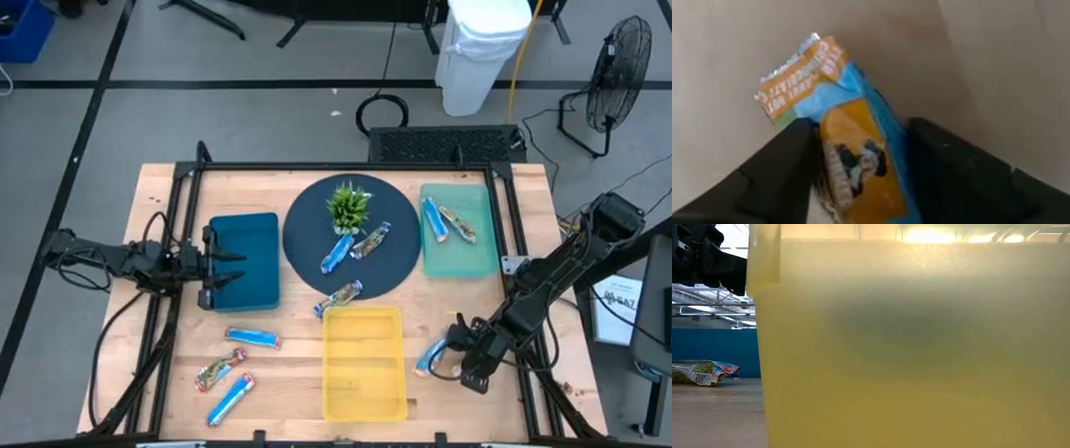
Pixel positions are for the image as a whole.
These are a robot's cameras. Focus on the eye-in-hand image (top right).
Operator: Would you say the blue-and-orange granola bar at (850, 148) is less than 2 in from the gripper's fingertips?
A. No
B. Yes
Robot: B
